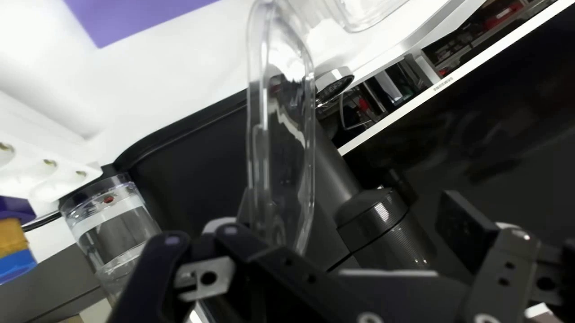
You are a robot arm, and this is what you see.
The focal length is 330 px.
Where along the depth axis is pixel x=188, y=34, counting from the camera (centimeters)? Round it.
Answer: about 25 centimeters
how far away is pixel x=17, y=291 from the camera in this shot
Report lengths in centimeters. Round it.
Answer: about 67 centimeters
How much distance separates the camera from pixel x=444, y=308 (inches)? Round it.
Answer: about 3 inches
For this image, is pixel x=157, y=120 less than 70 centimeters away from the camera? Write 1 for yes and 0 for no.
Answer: 1
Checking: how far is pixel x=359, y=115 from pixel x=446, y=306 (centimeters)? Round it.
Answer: about 216 centimeters
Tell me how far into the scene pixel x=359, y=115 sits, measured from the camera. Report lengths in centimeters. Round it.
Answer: about 217 centimeters
